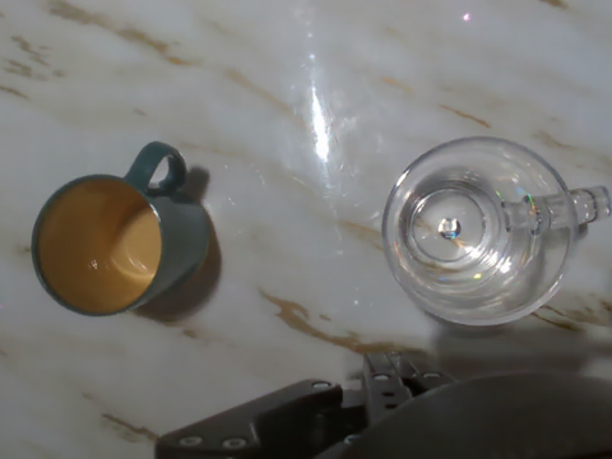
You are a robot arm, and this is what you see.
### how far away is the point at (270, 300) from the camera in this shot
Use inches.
around 16.9 in

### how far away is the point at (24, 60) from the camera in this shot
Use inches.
around 17.6 in

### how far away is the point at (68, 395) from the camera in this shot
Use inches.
around 17.8 in

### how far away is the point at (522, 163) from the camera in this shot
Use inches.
around 11.6 in

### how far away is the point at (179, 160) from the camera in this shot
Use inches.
around 15.2 in

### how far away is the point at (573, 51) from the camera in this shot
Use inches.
around 15.8 in

